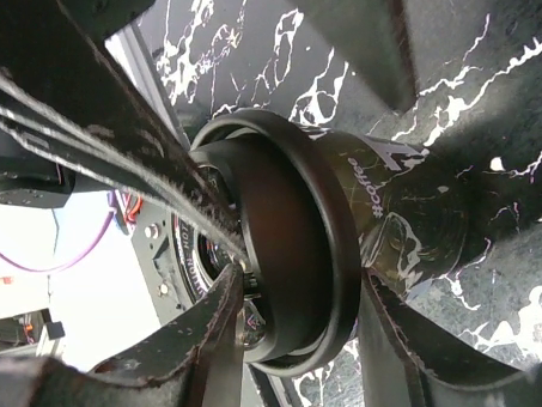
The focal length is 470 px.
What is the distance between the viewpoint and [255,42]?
309 mm

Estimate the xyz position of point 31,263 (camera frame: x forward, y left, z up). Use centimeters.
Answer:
(78.9, 38.7, -9.9)

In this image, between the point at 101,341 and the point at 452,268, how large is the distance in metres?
0.555

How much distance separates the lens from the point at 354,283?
0.131 m

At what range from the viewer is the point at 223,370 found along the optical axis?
92mm

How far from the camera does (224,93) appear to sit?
0.345m

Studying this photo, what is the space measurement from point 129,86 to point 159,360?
2.16 inches

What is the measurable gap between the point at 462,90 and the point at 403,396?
0.159 metres

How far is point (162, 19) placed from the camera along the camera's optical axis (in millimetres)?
414

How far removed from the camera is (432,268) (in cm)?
18.2

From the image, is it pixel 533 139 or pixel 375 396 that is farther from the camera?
pixel 533 139

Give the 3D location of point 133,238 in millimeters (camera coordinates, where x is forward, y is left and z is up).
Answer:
(493, 140, -36)

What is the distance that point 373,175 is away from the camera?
154mm

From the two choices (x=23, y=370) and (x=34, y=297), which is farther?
(x=34, y=297)

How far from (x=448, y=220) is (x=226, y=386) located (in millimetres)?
119

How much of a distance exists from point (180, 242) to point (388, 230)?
74 mm

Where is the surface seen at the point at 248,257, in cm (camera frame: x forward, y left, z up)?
(13.3, 0.6, -1.5)

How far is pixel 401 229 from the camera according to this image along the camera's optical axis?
6.21 inches

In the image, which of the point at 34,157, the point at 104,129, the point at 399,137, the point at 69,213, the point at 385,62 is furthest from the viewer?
the point at 69,213

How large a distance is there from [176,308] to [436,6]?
328 mm

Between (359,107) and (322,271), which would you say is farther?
(359,107)

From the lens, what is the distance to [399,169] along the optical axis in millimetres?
167

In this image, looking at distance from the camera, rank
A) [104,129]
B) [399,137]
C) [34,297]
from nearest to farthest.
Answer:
1. [104,129]
2. [399,137]
3. [34,297]
